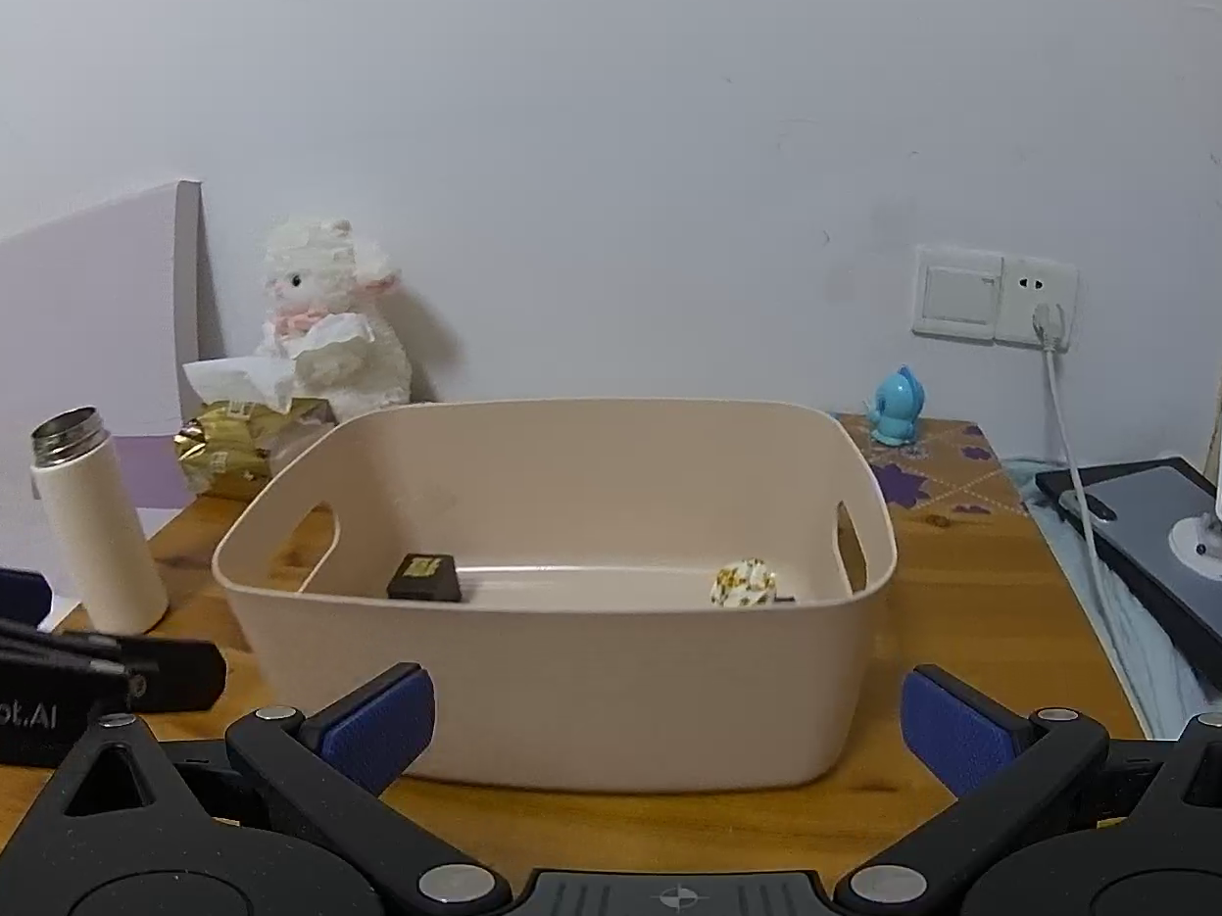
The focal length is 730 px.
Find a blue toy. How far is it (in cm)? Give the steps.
Location: (897, 404)
Endpoints: (887, 445), (904, 366)
Span in pixels = sqrt((904 - 887)**2 + (445 - 366)**2) = 81 px
Real span ~ 7.4 cm
Depth = focal length * real span / span in pixels = 730 * 7.4 / 81 = 66.7 cm
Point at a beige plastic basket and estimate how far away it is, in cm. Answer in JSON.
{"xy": [586, 664], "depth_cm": 25.8}
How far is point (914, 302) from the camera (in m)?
0.67
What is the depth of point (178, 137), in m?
0.62
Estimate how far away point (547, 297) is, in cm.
70.3
